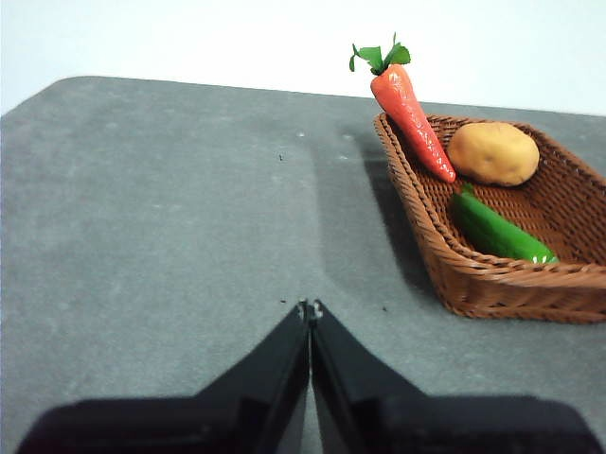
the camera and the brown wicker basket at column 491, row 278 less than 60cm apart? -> yes
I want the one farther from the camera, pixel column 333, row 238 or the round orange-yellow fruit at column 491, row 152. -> the round orange-yellow fruit at column 491, row 152
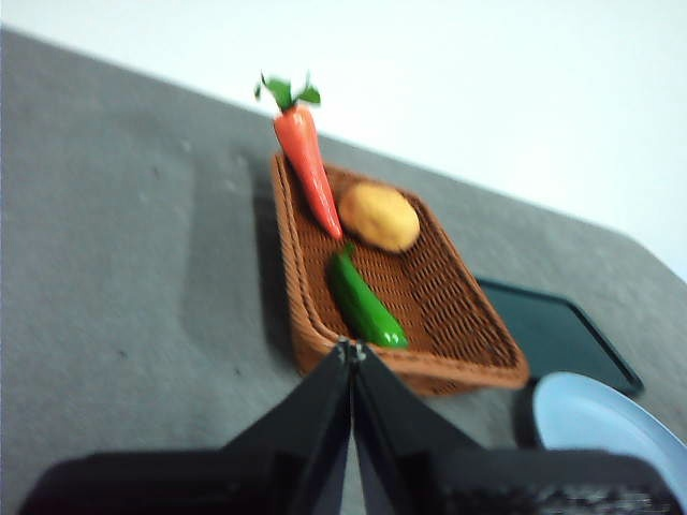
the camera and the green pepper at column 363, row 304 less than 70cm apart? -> yes
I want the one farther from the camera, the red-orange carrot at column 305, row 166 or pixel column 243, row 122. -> pixel column 243, row 122
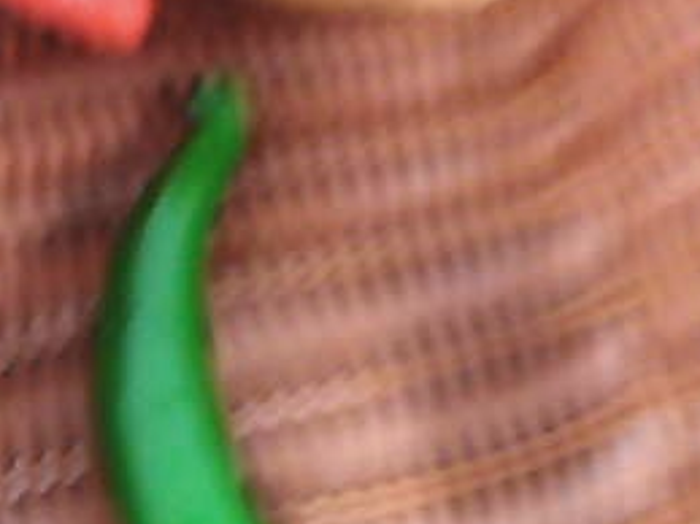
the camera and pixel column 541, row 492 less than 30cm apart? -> yes
